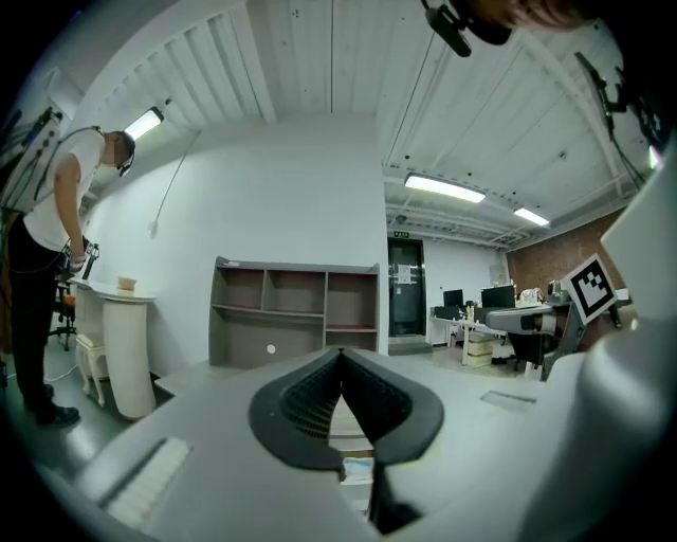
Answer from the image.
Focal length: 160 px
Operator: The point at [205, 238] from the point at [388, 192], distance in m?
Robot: ~2.46 meters
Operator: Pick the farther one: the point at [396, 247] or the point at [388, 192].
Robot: the point at [396, 247]
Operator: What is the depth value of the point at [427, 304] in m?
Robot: ~3.42 meters
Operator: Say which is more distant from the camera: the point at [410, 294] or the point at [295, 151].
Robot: the point at [410, 294]
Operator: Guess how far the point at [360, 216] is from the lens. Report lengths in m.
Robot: ~0.94 meters
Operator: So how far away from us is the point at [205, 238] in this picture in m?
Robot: ~0.87 meters
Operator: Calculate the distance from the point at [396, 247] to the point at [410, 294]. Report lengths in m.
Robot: ~1.19 meters
